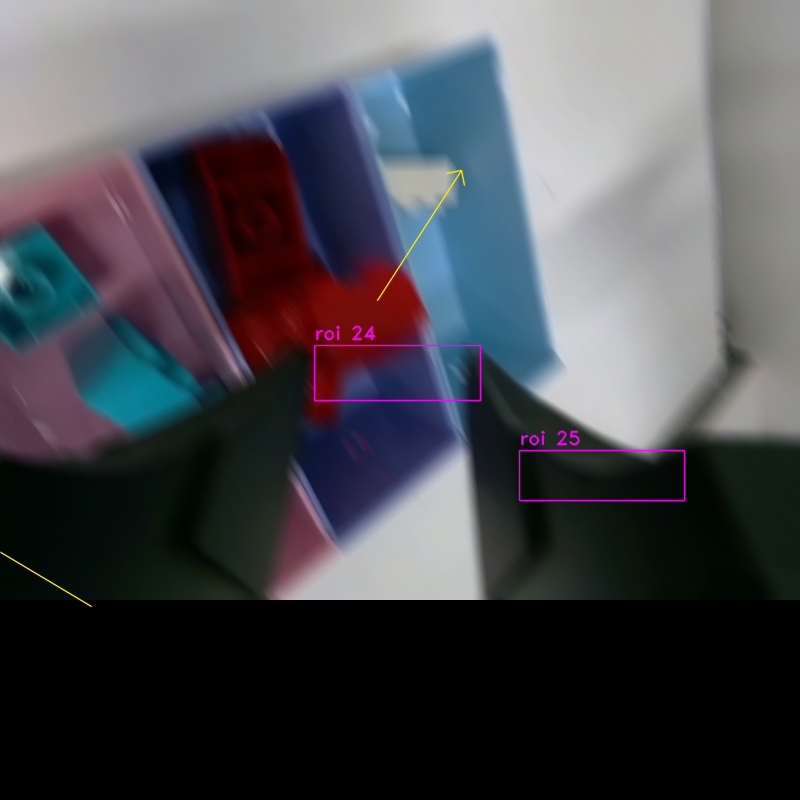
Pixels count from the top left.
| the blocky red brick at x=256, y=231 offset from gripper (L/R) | left 50 mm |
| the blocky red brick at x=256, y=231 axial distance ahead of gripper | 59 mm |
